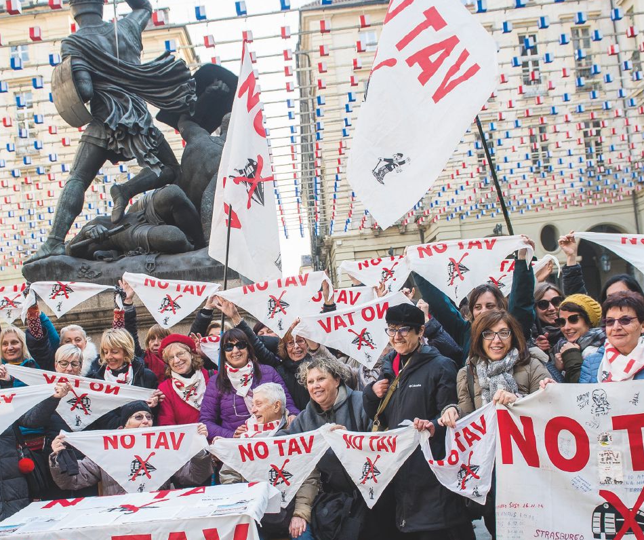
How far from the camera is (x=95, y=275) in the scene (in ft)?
25.0

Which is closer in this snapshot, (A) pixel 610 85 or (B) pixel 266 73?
(B) pixel 266 73

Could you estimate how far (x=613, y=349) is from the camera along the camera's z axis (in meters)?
3.88

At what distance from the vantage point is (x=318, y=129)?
18.8 m

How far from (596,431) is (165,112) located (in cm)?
639

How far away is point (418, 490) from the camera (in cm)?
425

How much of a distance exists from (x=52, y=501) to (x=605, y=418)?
2.90 meters

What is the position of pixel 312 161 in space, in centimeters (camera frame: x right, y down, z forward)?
(-27, -299, 2197)

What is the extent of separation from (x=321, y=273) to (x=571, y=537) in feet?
10.7

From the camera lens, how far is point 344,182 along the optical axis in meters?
26.2

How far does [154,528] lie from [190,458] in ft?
3.50

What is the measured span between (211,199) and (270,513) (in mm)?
4167

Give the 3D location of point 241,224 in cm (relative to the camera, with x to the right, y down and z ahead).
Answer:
(-56, -32, 555)

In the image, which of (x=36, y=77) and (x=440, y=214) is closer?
(x=36, y=77)

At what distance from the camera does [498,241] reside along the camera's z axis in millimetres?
6088

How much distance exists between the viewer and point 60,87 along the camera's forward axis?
7893 mm

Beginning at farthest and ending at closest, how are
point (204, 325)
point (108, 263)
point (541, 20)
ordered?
point (541, 20), point (108, 263), point (204, 325)

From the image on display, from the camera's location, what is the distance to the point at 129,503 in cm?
400

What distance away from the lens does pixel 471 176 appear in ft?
79.1

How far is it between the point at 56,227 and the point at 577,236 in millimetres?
5245

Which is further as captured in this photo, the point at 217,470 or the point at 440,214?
the point at 440,214

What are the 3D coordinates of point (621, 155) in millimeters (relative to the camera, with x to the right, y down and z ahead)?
(11121, -4265, 29334)

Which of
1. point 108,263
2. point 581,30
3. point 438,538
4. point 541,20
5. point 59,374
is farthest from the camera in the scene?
point 581,30
